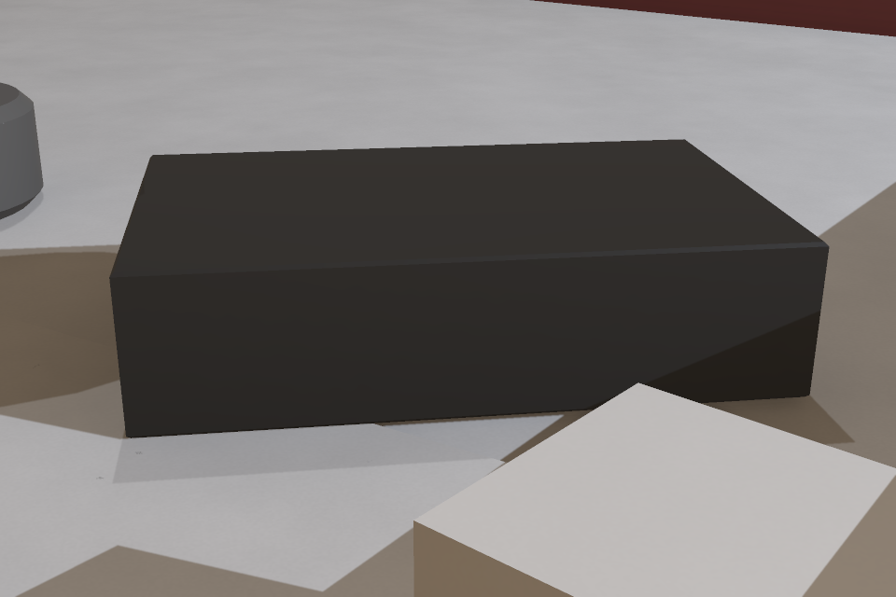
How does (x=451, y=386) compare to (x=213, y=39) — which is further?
(x=213, y=39)

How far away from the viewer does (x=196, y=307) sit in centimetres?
23.0

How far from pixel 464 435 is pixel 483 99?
0.33 metres

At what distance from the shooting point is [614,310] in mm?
243

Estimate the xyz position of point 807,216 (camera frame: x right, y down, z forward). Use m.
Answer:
(0.117, -0.026, 0.385)

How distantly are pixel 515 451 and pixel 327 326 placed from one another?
45mm

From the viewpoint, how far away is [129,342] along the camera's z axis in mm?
231

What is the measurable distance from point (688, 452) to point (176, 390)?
125 millimetres

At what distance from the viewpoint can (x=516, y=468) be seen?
5.43 inches

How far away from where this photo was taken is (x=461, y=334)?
0.24m

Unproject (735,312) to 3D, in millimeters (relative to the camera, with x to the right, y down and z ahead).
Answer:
(60, 3, 248)

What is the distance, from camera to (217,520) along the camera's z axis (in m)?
0.21

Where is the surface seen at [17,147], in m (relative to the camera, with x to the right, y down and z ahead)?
(-0.136, -0.047, 0.374)

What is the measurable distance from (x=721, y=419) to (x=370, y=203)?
5.29 inches

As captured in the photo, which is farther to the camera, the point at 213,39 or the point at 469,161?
the point at 213,39

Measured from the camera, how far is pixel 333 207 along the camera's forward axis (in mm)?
265

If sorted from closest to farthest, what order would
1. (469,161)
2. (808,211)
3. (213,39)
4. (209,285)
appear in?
(209,285) → (469,161) → (808,211) → (213,39)

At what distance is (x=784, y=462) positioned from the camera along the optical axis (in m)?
0.14

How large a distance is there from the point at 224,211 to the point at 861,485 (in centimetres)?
16.5

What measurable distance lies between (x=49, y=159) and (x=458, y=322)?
261mm

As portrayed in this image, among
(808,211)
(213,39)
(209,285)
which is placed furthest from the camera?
(213,39)

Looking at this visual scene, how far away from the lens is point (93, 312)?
0.30 metres
